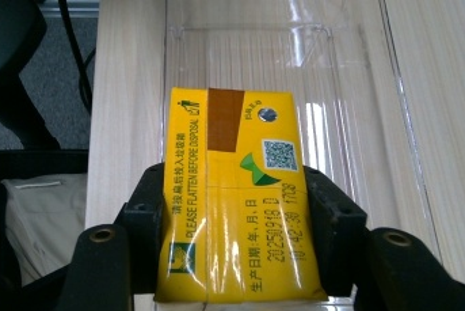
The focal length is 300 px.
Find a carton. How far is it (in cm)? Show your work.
Location: (233, 197)
Edges: (163, 194), (306, 198)
Apparent size = √((306 − 163)² + (198 − 194)²) = 143 px
Actual size ≈ 3.5 cm
Distance = focal length × actual size / apparent size = 300 × 3.5 / 143 = 7.3 cm
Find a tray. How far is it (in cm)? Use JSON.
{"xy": [355, 102], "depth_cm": 27.2}
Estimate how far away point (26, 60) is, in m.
0.25
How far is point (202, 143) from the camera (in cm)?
7.7
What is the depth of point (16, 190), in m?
0.34
